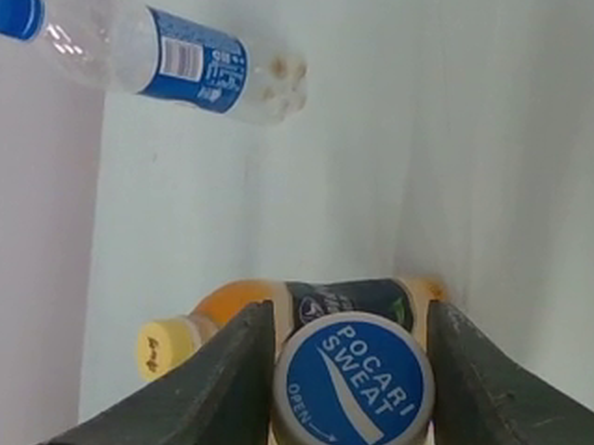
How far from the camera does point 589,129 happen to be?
1.374 ft

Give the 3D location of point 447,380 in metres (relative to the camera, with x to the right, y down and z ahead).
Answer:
(0.023, 0.025, 0.111)

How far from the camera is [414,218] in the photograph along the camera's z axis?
0.51 m

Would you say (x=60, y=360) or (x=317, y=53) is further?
(x=60, y=360)

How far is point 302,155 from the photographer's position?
1.933ft

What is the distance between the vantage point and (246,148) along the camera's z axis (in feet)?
2.10

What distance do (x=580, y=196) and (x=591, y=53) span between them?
86mm

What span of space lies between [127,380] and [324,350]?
661 mm

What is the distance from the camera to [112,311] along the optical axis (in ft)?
2.55

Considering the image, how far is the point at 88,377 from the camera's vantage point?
80.4cm

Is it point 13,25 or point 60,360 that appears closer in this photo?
point 13,25

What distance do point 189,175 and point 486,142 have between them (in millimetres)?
319

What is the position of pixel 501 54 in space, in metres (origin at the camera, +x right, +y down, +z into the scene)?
(0.133, -0.109, 0.464)

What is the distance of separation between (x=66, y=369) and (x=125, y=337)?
0.16 m

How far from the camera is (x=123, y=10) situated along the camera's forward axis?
47.8 centimetres

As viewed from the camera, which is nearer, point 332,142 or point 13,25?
point 13,25

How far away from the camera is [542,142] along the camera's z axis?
1.442 ft

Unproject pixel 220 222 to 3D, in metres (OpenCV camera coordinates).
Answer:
(-0.067, 0.000, 0.659)

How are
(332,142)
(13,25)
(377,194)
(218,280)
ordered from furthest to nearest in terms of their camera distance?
1. (218,280)
2. (332,142)
3. (377,194)
4. (13,25)

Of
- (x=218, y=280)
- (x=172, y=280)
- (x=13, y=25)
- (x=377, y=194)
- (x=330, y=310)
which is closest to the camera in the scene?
(x=330, y=310)

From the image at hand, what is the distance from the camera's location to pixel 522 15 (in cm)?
45.6

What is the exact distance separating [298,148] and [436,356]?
0.48 metres

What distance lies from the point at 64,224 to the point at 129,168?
13.7cm
